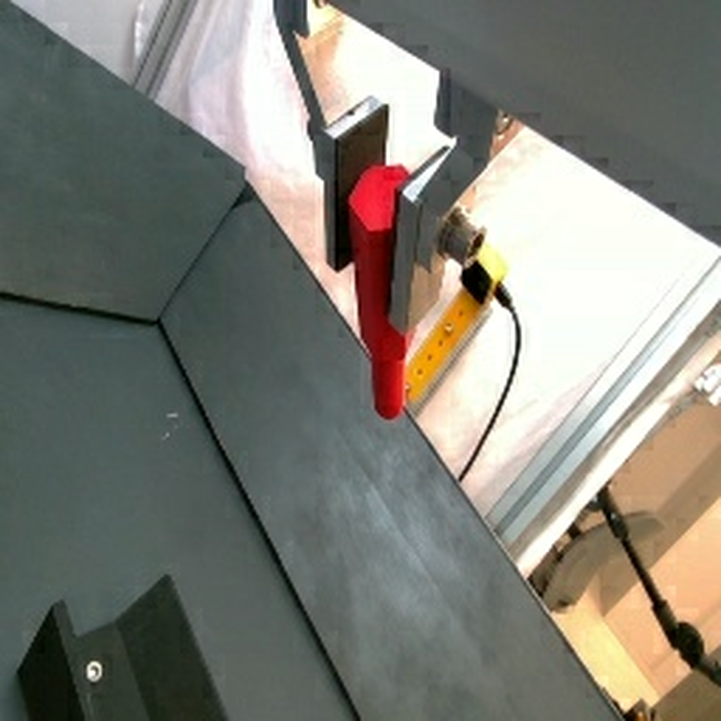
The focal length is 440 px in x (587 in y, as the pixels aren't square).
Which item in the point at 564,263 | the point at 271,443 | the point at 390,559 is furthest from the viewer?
the point at 564,263

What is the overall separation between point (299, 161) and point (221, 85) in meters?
0.233

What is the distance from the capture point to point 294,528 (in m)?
0.467

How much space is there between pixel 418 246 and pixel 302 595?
0.389 metres

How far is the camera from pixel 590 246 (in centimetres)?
58.8

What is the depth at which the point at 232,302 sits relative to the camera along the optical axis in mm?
585

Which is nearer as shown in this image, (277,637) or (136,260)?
(277,637)

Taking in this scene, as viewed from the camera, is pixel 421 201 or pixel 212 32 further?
pixel 212 32

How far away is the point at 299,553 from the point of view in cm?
45.7

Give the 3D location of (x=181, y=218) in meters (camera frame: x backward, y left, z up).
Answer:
(-0.578, 0.224, 0.144)

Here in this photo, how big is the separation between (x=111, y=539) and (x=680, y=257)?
0.661 metres

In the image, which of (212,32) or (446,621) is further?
(212,32)

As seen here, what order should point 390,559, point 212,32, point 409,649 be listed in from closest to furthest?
point 409,649 < point 390,559 < point 212,32

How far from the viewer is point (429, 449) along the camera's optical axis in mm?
523

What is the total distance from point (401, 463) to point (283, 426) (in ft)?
0.462

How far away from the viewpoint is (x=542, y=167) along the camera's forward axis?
0.639m

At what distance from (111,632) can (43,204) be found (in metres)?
0.327

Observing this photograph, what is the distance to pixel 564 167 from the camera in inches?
24.67

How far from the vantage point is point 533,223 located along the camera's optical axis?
625mm

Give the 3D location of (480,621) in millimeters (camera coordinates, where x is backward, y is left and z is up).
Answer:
(-445, -130, -196)

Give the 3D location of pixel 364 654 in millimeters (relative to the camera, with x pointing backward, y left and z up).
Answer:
(-423, -12, -211)

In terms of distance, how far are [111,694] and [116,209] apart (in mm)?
385

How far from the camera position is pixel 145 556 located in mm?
359
